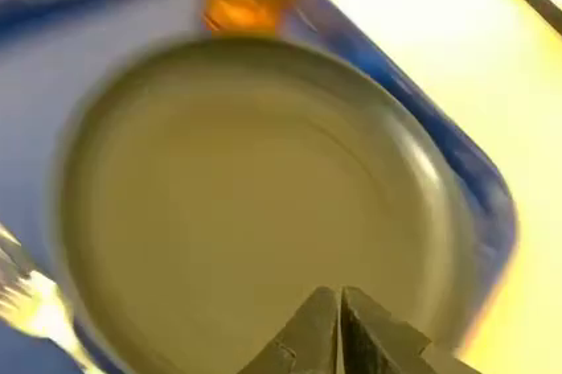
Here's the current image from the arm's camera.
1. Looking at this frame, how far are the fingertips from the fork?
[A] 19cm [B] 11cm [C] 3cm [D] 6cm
A
